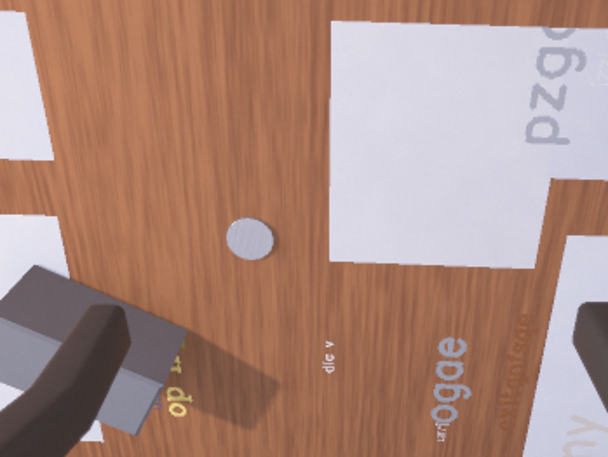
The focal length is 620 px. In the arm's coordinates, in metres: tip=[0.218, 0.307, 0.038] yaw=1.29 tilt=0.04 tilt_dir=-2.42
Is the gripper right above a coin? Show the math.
Coin: pixel (249, 238)
Going straight down, the gripper lands at: (360, 156)
Offset right in the image: about -0.047 m
Offset up in the image: about -0.038 m
Image right, in the arm's axes = (cos(yaw), sin(yaw)) = (cos(1.29), sin(1.29)) = (0.277, 0.961)
Image up, in the arm's axes = (-sin(yaw), cos(yaw)) = (-0.961, 0.277)
Move = offset right * image right + offset up * image up = -0.047 * (0.277, 0.961) + (-0.038) * (-0.961, 0.277) = (0.023, -0.056) m
Goal = tip + move = (0.218, 0.307) + (0.023, -0.056) = (0.241, 0.251) m
Length of the move = sqrt(0.023^2 + (-0.056)^2) = 0.061 m
Lined up (within 0.02 m)? 0.061 >= 0.02, so no
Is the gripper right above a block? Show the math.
Block: pixel (46, 323)
Going straight down, the gripper lands at: (360, 156)
Offset right in the image: about -0.128 m
Offset up in the image: about -0.062 m
Image right, in the arm's axes = (cos(yaw), sin(yaw)) = (cos(1.29), sin(1.29)) = (0.277, 0.961)
Image up, in the arm's axes = (-sin(yaw), cos(yaw)) = (-0.961, 0.277)
Move = offset right * image right + offset up * image up = -0.128 * (0.277, 0.961) + (-0.062) * (-0.961, 0.277) = (0.024, -0.140) m
Goal = tip + move = (0.218, 0.307) + (0.024, -0.140) = (0.242, 0.167) m
Length of the move = sqrt(0.024^2 + (-0.140)^2) = 0.142 m
Lined up (within 0.02 m)? 0.142 >= 0.02, so no
